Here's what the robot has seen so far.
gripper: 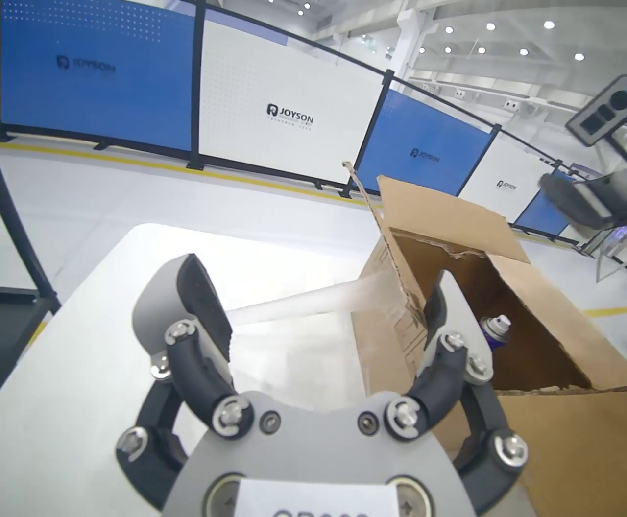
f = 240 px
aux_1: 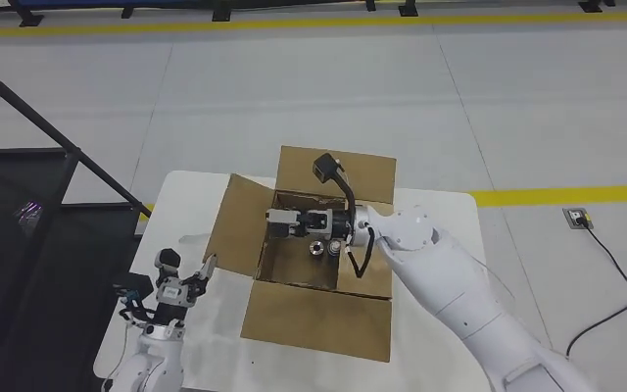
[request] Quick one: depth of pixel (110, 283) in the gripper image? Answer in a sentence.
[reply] The distance from the camera to pixel (110, 283) in the gripper image is 327 mm.
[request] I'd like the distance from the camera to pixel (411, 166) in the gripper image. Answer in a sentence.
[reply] From where the picture was taken, pixel (411, 166) in the gripper image is about 2477 mm away.
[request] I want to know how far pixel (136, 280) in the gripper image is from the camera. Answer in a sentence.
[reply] The estimated depth of pixel (136, 280) in the gripper image from the camera is 344 mm.
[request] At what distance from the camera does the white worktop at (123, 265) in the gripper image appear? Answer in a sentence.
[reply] The distance between the lens and the white worktop at (123, 265) in the gripper image is 357 mm.
